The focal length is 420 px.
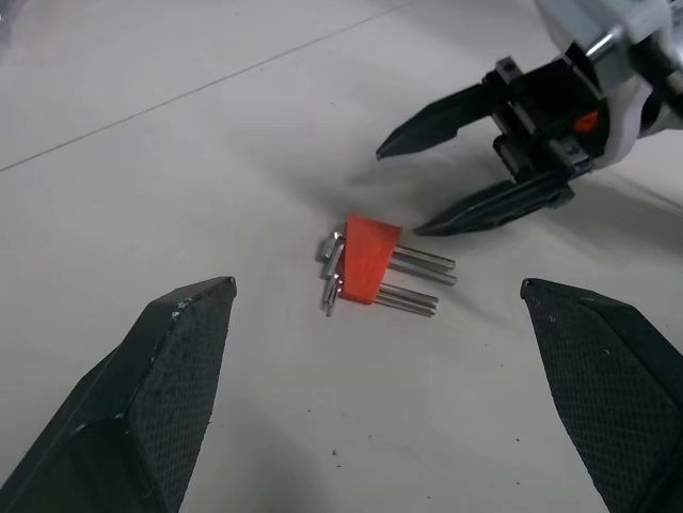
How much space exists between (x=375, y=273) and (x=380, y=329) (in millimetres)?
28

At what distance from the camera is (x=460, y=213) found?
0.650 feet

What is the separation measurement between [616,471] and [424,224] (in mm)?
167

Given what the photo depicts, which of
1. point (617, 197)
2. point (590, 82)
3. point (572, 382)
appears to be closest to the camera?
point (572, 382)

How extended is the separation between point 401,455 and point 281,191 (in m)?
0.144

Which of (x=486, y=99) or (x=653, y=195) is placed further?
(x=653, y=195)

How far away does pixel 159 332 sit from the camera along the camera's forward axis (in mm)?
67

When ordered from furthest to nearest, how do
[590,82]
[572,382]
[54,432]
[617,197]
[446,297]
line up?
1. [617,197]
2. [446,297]
3. [590,82]
4. [572,382]
5. [54,432]

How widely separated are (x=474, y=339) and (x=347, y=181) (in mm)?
113

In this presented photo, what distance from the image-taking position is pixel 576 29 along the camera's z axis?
131 mm

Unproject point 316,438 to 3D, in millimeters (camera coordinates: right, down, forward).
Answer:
(-9, 63, 146)

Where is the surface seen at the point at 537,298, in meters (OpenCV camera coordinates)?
(0.044, 0.009, 0.096)

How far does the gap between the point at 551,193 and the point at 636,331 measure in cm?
13.8

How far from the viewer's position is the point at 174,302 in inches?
2.98

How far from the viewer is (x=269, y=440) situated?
140 mm

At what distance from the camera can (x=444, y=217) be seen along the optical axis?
20.6 centimetres

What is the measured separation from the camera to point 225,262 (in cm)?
19.2

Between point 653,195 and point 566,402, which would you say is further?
point 653,195

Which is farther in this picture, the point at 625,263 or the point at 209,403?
the point at 625,263

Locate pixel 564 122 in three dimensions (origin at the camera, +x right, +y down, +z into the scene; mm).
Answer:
(97, -60, 183)

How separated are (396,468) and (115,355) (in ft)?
0.372

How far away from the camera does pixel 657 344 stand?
67 mm

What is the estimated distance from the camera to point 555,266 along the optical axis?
225mm
